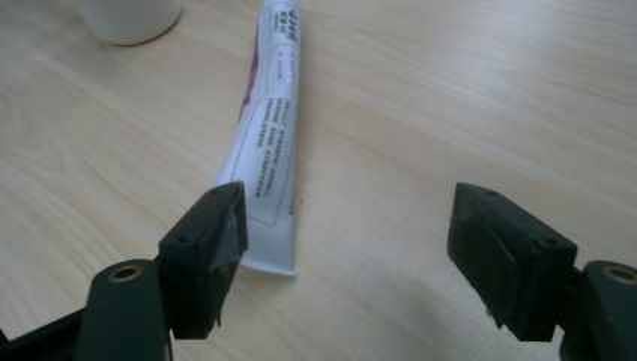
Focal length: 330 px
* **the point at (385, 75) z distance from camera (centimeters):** 20.3
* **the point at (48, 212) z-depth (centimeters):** 17.5
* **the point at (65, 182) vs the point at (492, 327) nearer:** point at (492, 327)
